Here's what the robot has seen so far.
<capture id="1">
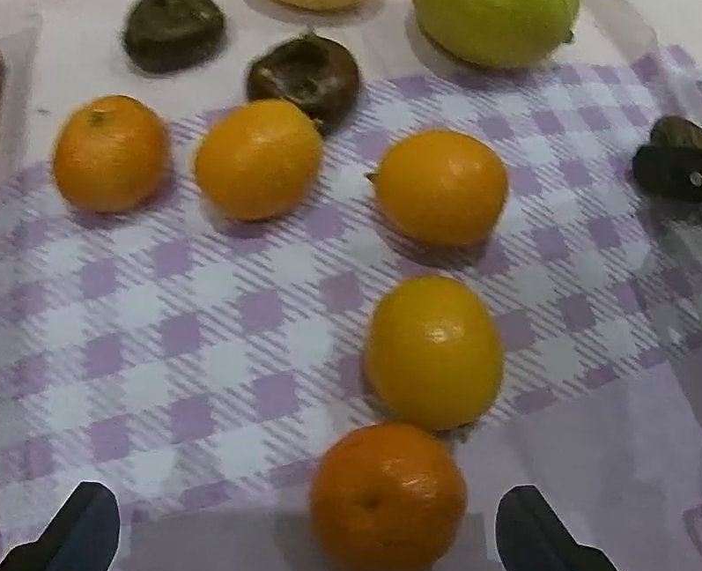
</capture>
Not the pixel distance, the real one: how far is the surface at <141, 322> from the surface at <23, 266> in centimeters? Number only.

5.2

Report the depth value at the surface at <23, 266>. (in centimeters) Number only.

16.4

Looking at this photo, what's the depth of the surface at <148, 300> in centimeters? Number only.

16.3

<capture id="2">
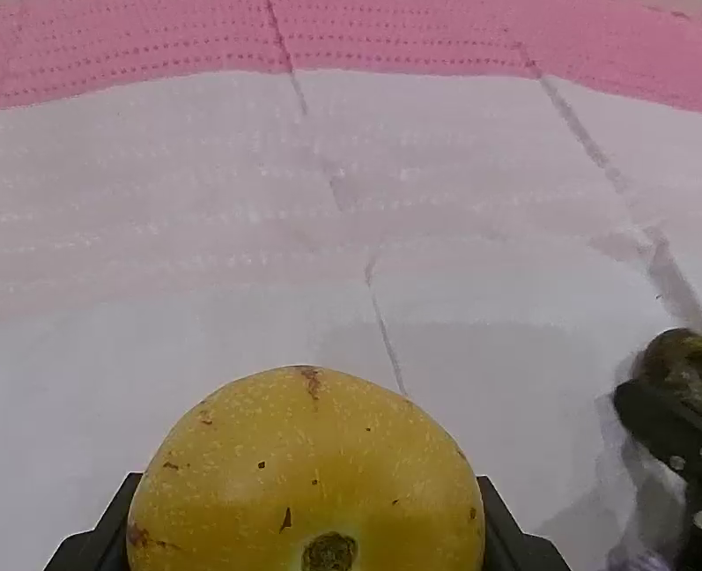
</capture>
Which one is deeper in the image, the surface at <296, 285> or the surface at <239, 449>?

surface at <296, 285>

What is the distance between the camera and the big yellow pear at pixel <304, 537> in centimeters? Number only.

7.8

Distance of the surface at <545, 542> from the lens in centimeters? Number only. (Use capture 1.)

8.4

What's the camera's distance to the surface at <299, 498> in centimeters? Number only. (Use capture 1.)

14.1

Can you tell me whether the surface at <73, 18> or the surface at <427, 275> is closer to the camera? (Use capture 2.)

surface at <427, 275>

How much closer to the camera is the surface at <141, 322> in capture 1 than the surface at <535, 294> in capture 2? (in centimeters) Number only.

4.0

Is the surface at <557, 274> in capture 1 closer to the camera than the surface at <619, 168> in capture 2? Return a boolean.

true

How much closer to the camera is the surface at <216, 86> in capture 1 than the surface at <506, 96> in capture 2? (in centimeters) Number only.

7.0

